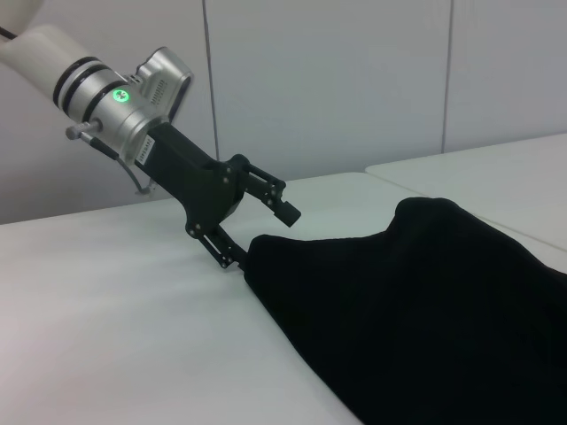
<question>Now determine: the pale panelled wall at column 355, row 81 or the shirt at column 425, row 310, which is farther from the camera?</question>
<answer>The pale panelled wall.</answer>
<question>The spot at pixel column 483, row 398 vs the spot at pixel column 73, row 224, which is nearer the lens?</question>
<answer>The spot at pixel column 483, row 398.</answer>
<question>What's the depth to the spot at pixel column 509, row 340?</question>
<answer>37.1 centimeters.</answer>
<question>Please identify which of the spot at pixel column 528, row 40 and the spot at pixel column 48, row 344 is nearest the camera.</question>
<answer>The spot at pixel column 48, row 344.</answer>
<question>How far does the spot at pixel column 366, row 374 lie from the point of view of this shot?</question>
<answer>34.0 centimeters.</answer>
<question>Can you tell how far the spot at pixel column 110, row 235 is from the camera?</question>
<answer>62.2 centimeters.</answer>
